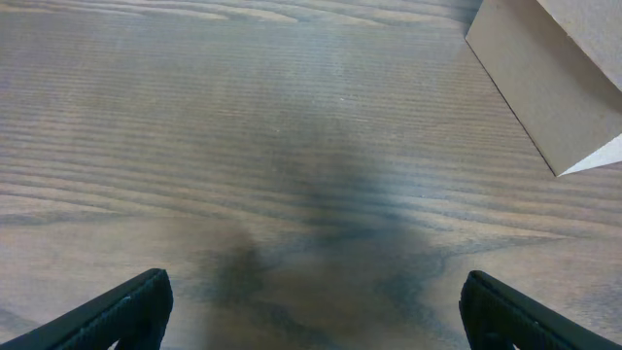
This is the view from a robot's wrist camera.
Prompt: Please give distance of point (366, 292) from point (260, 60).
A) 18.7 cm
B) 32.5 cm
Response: A) 18.7 cm

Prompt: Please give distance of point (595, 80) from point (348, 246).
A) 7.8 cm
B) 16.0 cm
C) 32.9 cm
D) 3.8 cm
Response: B) 16.0 cm

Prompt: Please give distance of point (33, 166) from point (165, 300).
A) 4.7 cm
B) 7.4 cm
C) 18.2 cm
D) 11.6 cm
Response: C) 18.2 cm

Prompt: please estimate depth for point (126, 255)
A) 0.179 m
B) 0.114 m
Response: A) 0.179 m

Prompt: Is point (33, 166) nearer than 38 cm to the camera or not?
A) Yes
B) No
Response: A) Yes

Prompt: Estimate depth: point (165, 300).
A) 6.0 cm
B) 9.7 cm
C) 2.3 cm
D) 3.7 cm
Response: B) 9.7 cm

